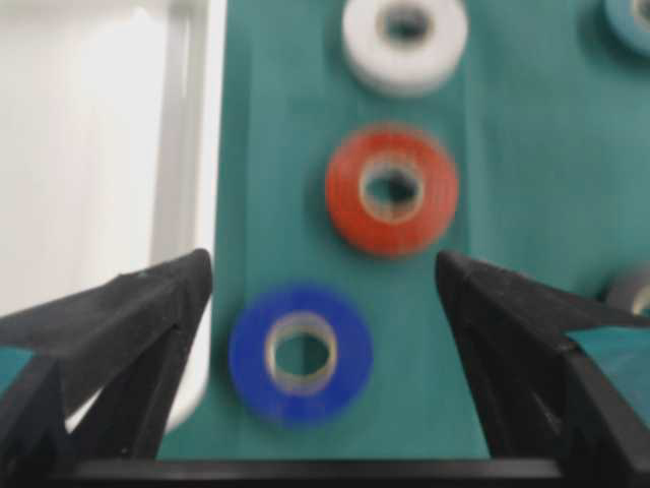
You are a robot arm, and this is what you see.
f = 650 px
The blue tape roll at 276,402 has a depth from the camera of 12.8 inches.
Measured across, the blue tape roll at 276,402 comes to 2.9 inches.
